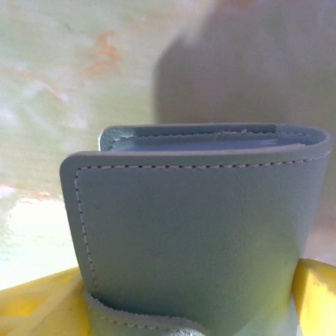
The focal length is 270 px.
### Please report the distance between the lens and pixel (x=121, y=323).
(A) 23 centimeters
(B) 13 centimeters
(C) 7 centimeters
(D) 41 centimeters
C

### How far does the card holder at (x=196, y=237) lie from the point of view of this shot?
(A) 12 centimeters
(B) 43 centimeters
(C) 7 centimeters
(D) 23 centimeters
C

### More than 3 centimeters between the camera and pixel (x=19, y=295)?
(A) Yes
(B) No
A

